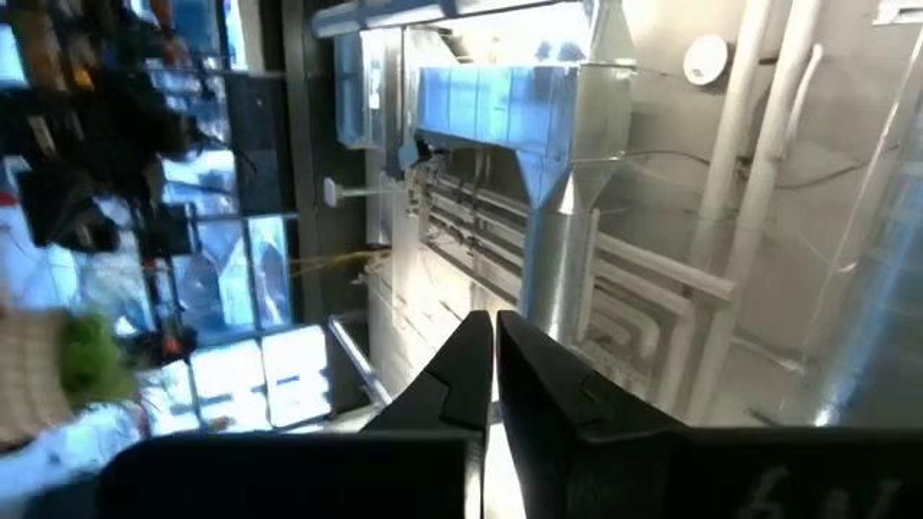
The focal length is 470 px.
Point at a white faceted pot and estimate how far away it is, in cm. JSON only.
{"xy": [33, 398], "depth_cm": 44.5}
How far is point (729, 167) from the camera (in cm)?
161.2
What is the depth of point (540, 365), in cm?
7.6
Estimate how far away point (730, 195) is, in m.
1.65
